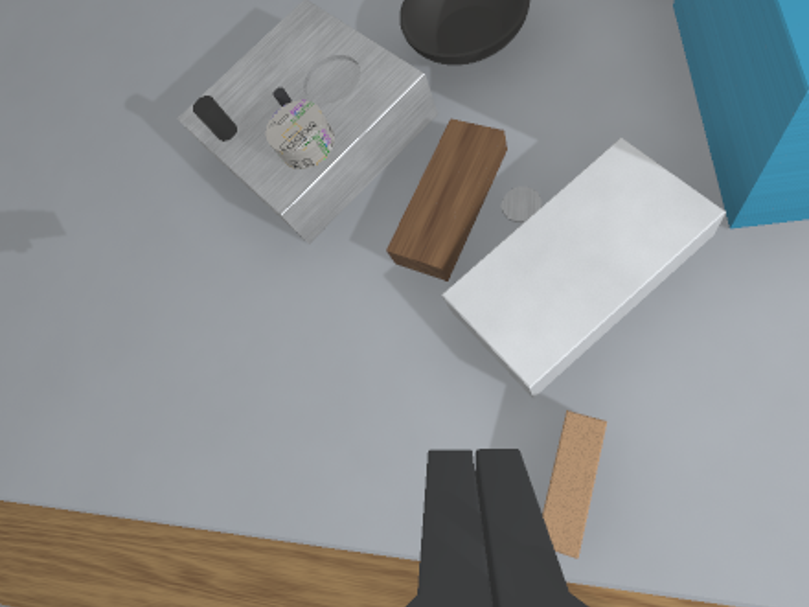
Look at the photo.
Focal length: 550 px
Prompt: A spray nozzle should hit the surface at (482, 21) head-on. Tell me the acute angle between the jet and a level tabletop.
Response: ~90°

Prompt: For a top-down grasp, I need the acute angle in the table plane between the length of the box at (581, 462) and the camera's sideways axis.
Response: ~71°

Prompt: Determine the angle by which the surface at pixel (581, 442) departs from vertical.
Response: ~90°

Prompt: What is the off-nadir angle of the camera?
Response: ~26°

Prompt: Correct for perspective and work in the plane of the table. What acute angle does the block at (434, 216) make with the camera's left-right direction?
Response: ~65°

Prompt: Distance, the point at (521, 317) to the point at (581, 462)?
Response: ~7 cm

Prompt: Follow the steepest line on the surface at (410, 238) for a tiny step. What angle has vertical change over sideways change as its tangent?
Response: ~0°

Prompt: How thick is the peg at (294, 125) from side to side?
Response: ~4 cm

